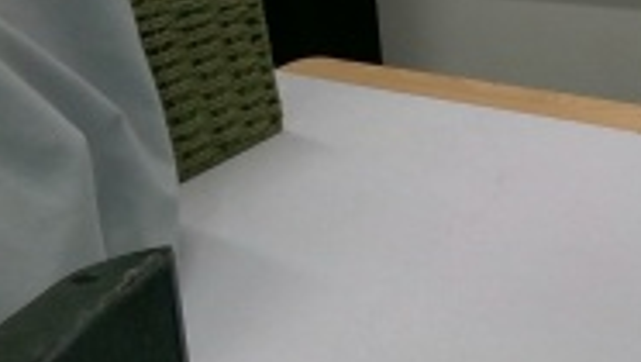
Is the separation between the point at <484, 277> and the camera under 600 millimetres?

Yep.

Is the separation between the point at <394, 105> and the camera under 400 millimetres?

Nope.

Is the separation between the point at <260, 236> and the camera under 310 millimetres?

Nope.

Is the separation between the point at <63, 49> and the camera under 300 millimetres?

Nope.

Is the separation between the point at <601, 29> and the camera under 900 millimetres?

Nope.

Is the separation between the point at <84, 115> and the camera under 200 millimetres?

Nope.

